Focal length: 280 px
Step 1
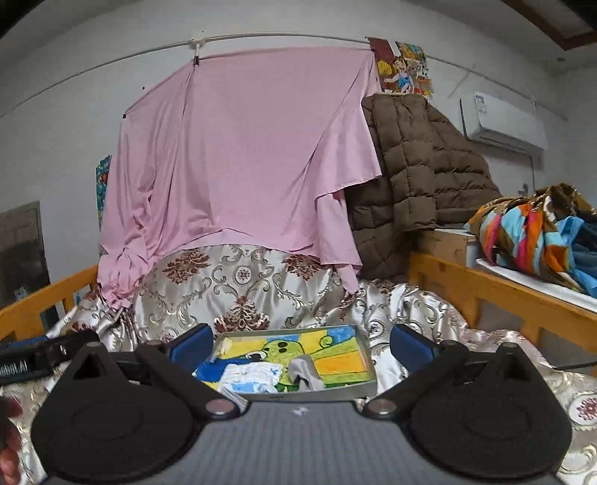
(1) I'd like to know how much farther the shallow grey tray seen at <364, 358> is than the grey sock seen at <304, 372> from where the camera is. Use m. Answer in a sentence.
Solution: The front-to-back separation from the grey sock seen at <304, 372> back to the shallow grey tray seen at <364, 358> is 0.090 m.
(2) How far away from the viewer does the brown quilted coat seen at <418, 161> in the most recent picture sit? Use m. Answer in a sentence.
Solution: The camera's distance to the brown quilted coat seen at <418, 161> in the most recent picture comes out to 0.727 m.
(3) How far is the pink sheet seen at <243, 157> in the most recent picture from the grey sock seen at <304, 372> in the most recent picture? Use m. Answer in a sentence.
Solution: The Euclidean distance from the pink sheet seen at <243, 157> in the most recent picture to the grey sock seen at <304, 372> in the most recent picture measures 0.958 m.
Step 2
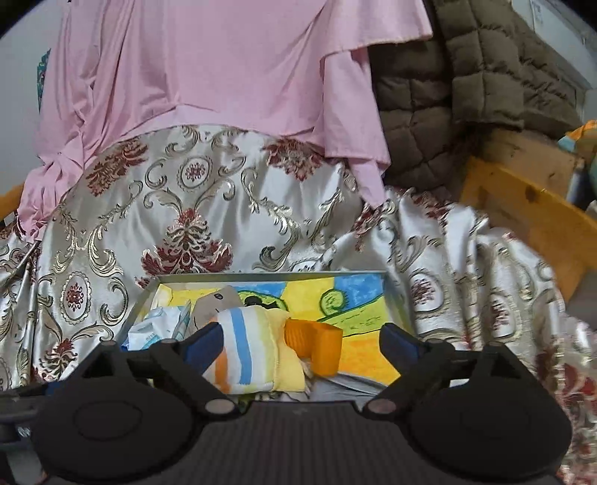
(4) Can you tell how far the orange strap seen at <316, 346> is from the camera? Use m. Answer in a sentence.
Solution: The orange strap seen at <316, 346> lies at roughly 0.222 m from the camera.
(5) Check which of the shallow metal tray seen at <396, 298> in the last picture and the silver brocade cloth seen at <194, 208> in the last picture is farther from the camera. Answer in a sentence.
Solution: Of the shallow metal tray seen at <396, 298> in the last picture and the silver brocade cloth seen at <194, 208> in the last picture, the more remote from the camera is the silver brocade cloth.
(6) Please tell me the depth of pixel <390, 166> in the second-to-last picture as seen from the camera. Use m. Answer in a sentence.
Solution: By my estimate, pixel <390, 166> in the second-to-last picture is 0.805 m from the camera.
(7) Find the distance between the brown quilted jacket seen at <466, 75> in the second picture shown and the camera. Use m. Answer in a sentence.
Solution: Measured from the camera, the brown quilted jacket seen at <466, 75> in the second picture shown is 0.338 m away.
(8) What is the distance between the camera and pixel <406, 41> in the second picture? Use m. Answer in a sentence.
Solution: The photo places pixel <406, 41> in the second picture at a depth of 0.396 m.
